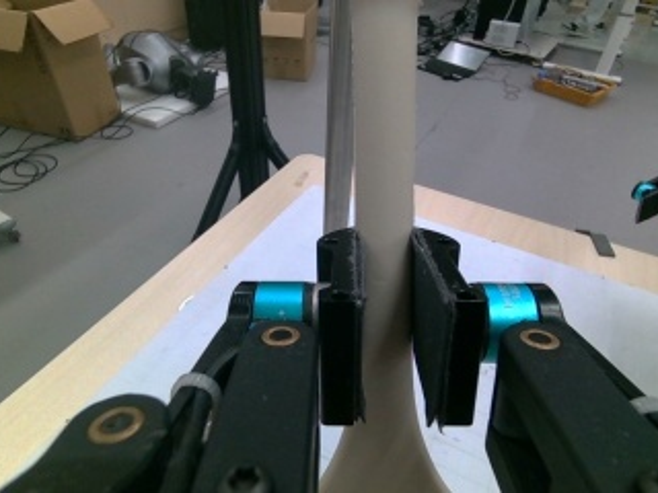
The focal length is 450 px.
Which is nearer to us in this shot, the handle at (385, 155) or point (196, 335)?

That's the handle at (385, 155).

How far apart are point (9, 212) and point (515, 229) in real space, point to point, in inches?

Close to 66.4 inches.

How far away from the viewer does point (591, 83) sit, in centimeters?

Close to 271.4 centimeters.

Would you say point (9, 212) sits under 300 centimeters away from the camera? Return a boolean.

True

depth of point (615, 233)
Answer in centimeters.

Maybe 165.4 centimeters.

